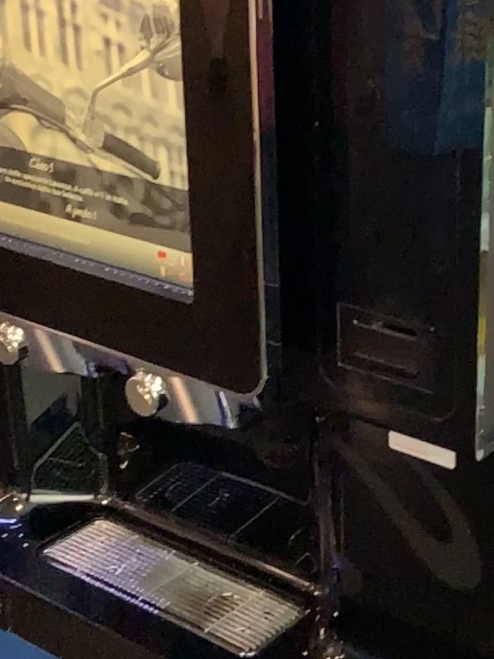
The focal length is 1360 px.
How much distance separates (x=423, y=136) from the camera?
92 cm

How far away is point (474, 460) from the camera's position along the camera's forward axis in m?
1.06

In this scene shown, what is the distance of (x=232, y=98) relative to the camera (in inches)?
37.2

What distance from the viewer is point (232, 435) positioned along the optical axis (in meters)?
1.19

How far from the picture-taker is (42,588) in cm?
146

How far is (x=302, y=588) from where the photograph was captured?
1298mm

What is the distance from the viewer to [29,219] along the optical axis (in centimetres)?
117

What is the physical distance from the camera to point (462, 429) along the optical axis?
1.01 m
